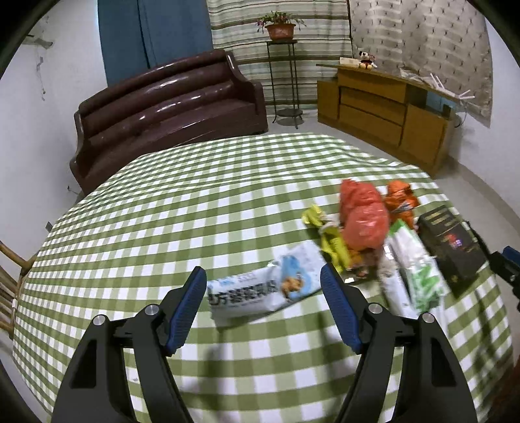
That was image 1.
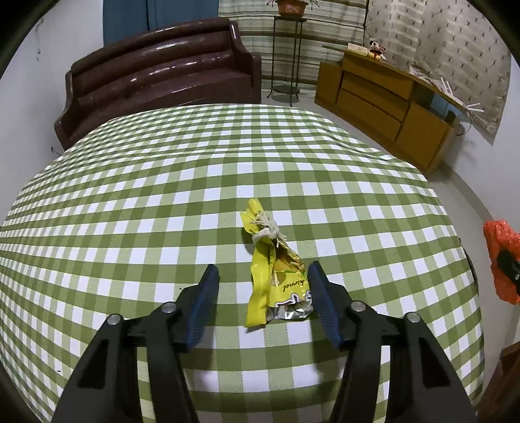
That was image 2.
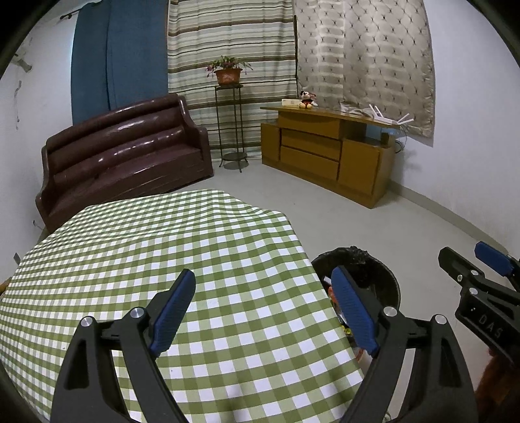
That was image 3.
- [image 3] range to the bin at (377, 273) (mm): 391
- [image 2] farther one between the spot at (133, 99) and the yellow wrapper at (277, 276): spot at (133, 99)
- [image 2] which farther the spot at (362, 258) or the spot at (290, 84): spot at (290, 84)
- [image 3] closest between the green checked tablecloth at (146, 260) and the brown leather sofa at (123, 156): green checked tablecloth
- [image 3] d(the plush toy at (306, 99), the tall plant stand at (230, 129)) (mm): 908
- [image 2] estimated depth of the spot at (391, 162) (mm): 229
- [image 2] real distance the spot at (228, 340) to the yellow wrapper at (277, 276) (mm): 51
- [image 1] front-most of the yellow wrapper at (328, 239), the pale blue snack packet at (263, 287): pale blue snack packet
